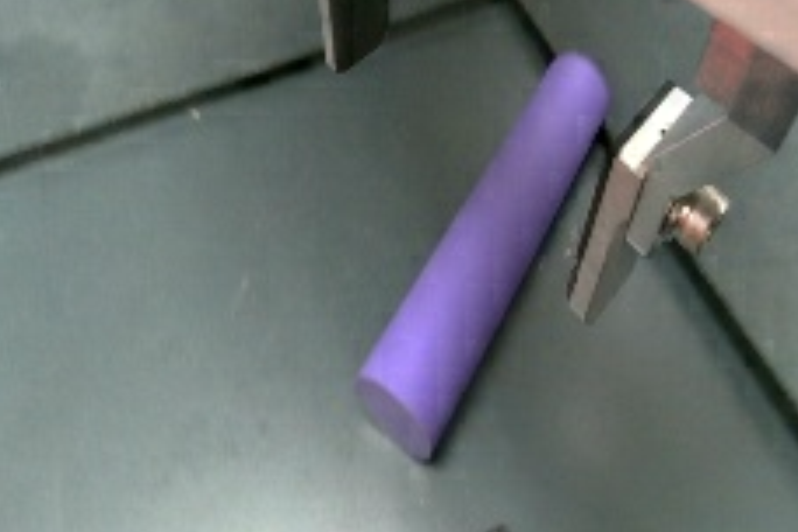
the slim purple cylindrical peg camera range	17.7 centimetres
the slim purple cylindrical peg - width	3.0 centimetres
